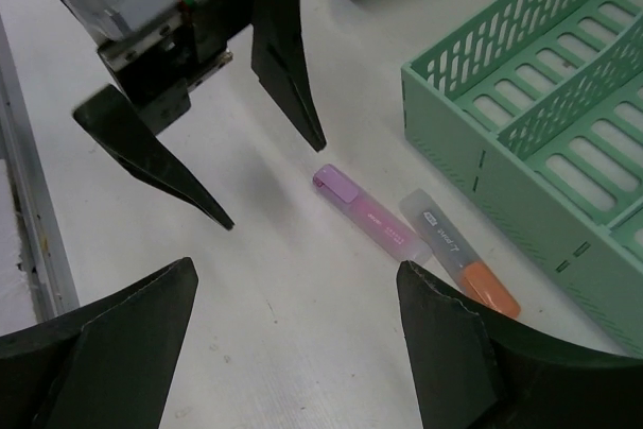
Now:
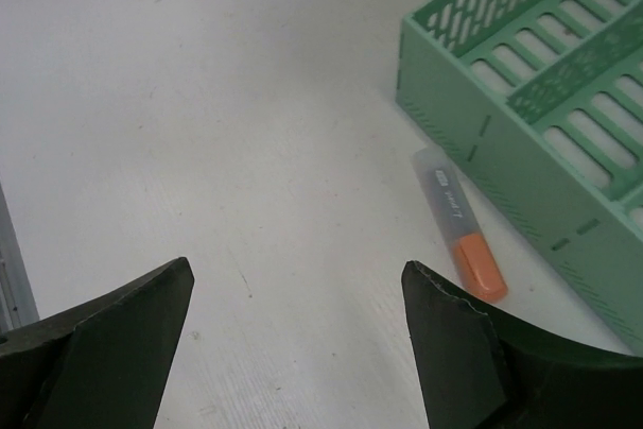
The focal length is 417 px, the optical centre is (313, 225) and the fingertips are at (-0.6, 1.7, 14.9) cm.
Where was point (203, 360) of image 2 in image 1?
[233, 382]
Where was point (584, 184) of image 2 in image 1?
[571, 209]
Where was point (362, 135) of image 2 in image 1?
[375, 170]
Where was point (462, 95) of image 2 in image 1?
[458, 132]
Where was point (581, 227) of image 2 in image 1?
[576, 250]
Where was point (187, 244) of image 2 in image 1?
[218, 274]
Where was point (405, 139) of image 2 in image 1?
[416, 173]
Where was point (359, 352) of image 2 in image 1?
[377, 373]
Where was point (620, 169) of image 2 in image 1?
[623, 192]
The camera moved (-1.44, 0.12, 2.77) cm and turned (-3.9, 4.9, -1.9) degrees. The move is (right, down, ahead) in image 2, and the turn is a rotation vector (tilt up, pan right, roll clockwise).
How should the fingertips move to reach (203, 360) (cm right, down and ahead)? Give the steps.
Same point in image 1: (233, 382)
Lens distortion: small, but the point shifts too little to triangulate reliably
Depth ≈ 29.3 cm
Right of the camera = (x - centre x) · depth / focal length = (203 - 313) · 29.3 / 417 = -7.7 cm
Down from the camera = (y - centre y) · depth / focal length = (360 - 225) · 29.3 / 417 = 9.5 cm
From the fingertips = (right, down, depth) - fingertips = (-7.7, 9.5, 29.3) - (-0.6, 1.7, 14.9) = (-7.1, 7.8, 14.4) cm
Between the fingers? no
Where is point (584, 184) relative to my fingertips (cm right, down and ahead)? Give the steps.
Same point in image 1: (571, 209)
Lens distortion: small
With the camera's turn undone = (571, 209) rotated by (3.9, -4.9, 1.9) degrees = (526, 190)
Parallax in x = 526 - 584 = -58 px
Pixels from centre = 526 - 313 = 213 px
Depth = (focal length · move right - pixels from centre · move ahead) / parallax = (417 · (-1.44) - 213 · 2.77) / (-58) = (-600.48 - 590.01) / (-58) = -1190.49 / (-58) = 20.5 cm
Right of the camera ≈ 13.5 cm
Down from the camera ≈ -2.0 cm
From the fingertips = (right, down, depth) - fingertips = (13.5, -2.0, 20.5) - (-0.6, 1.7, 14.9) = (14.1, -3.7, 5.6) cm
Between the fingers? no
